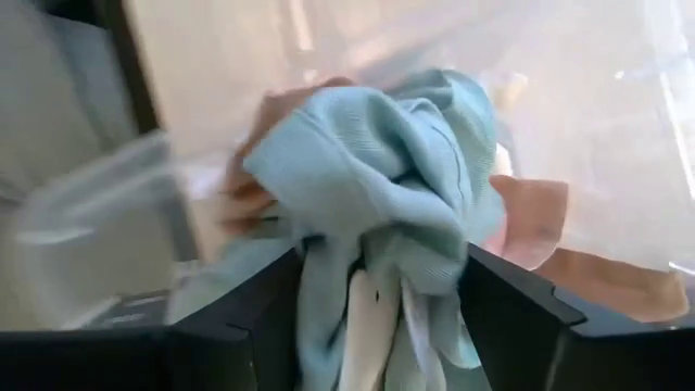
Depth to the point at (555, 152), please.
0.272 metres
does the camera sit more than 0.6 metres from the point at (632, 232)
No
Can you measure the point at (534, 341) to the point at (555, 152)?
0.247 metres
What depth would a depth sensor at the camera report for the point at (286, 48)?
0.256 metres
